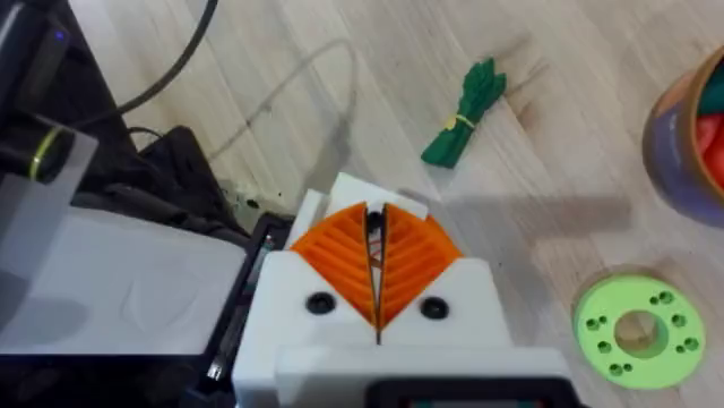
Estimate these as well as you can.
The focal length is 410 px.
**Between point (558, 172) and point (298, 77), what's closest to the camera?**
Point (558, 172) sits closer.

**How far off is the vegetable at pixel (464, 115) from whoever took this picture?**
Roughly 13.9 in.

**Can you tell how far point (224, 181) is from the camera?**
Depth: 17.1 in.

